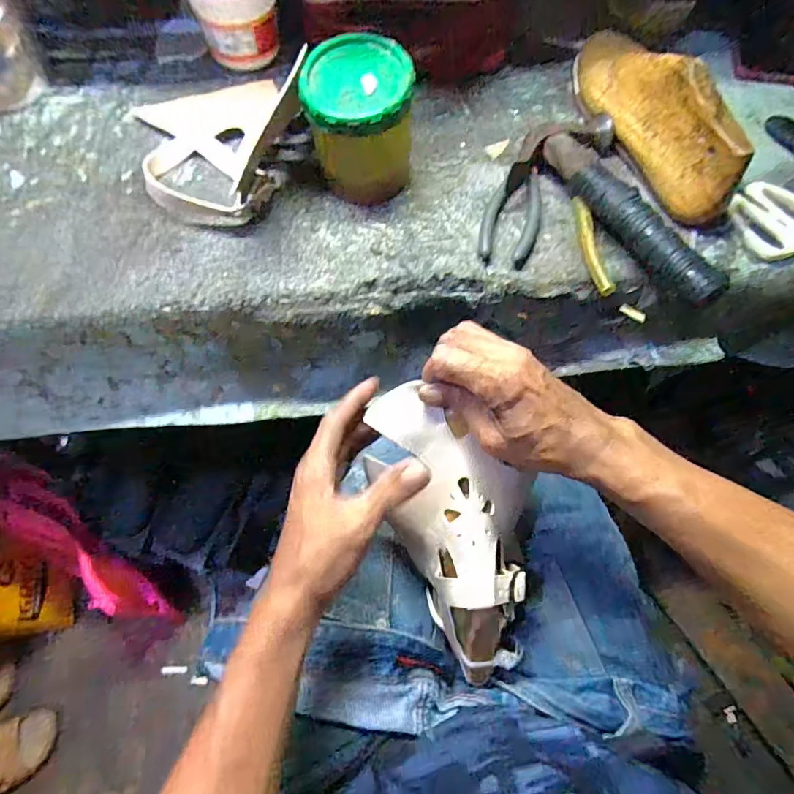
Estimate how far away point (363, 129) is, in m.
0.41
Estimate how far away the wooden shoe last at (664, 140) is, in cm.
48.2
